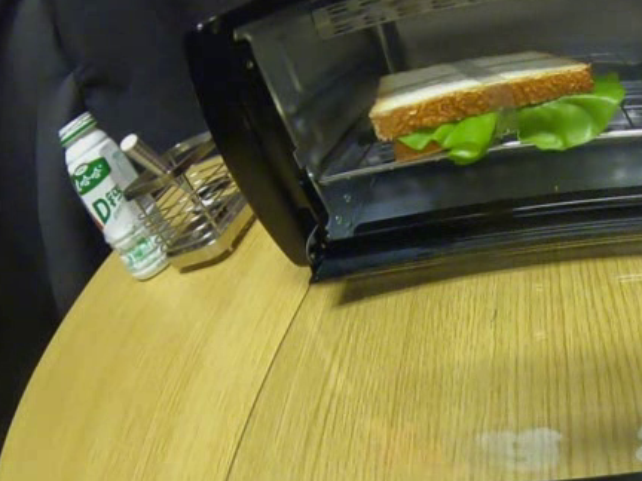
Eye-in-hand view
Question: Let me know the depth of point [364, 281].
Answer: about 28.5 cm

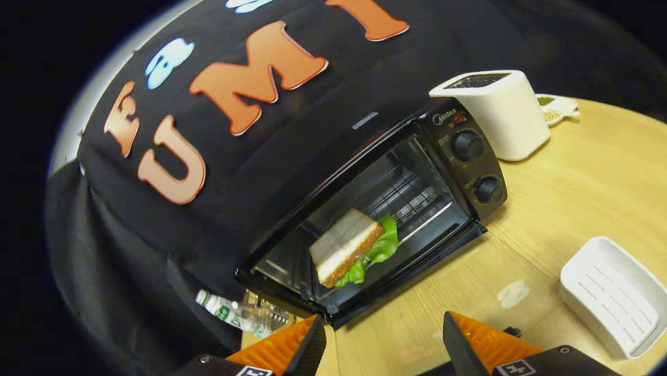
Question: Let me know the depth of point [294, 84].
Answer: about 61.4 cm

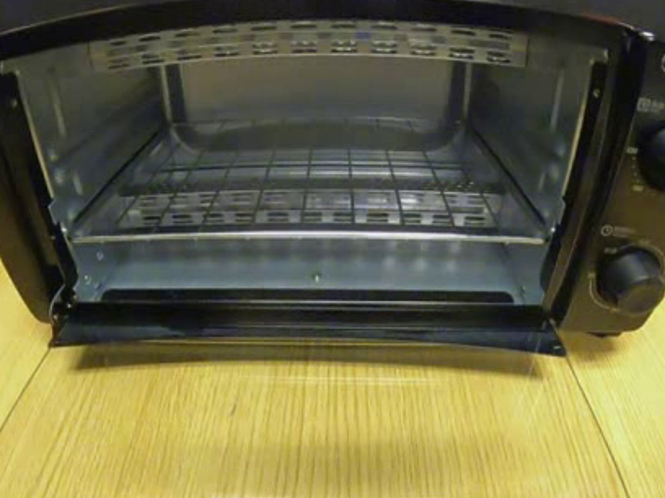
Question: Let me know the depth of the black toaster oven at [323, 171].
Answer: about 37.1 cm

